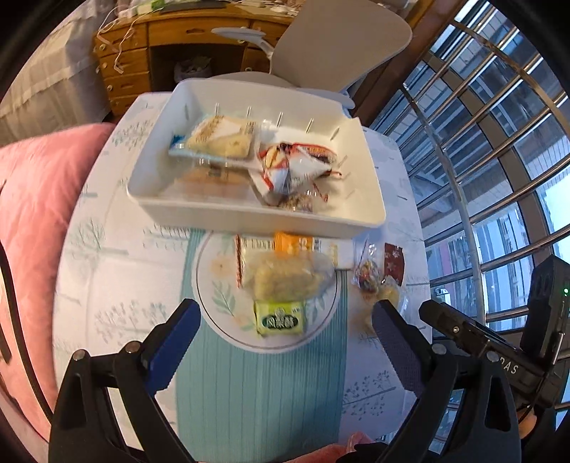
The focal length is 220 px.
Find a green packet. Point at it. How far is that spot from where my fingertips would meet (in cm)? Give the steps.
Where the fingertips would meet: pixel (283, 298), depth ~ 13.1 cm
Green packet: pixel (274, 317), depth ~ 25.4 cm
Ahead = object depth - fingertip depth = 25.4 - 13.1 = 12.3 cm
Right of the fingertips ~ -1.2 cm
Down from the fingertips ~ 5.6 cm
Straight-line distance = sqrt(ahead**2 + right**2 + down**2) = sqrt(12.3**2 + (-1.2)**2 + 5.6**2) = 13.6 cm
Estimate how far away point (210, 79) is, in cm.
27.6
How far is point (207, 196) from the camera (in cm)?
27.7
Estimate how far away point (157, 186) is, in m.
0.26
